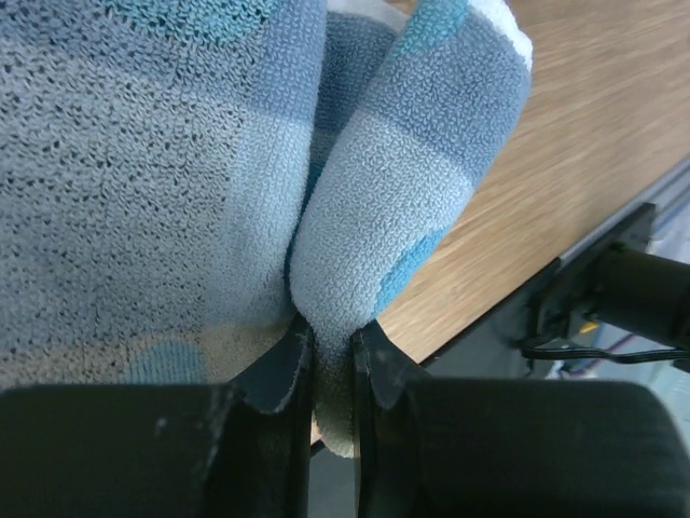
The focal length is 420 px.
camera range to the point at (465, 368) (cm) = 25.8
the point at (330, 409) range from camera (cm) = 11.9
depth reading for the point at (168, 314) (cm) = 11.5
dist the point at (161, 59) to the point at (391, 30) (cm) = 6.3
